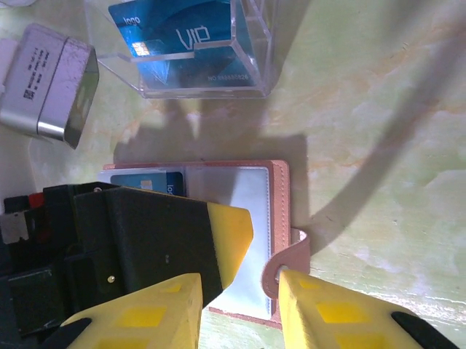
<question>In the camera image, does the blue credit card at (164, 182) fail to be on the gripper's left?</question>
<answer>No</answer>
<question>To extend this photo's scene beyond the gripper, continuing away from the blue credit card at (164, 182), should I add canvas on the right or left edge?</question>
<answer>Right</answer>
